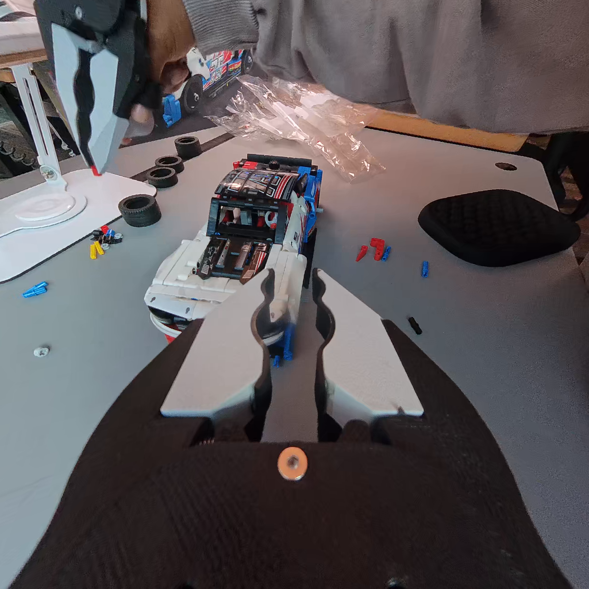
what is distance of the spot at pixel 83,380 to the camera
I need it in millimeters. 183
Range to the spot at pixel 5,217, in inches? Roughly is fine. 12
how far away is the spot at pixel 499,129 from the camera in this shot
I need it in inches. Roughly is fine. 9
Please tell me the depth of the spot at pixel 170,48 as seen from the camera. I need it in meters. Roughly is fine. 0.22
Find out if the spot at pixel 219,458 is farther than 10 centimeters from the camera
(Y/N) N.
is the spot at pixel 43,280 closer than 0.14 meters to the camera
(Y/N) N.
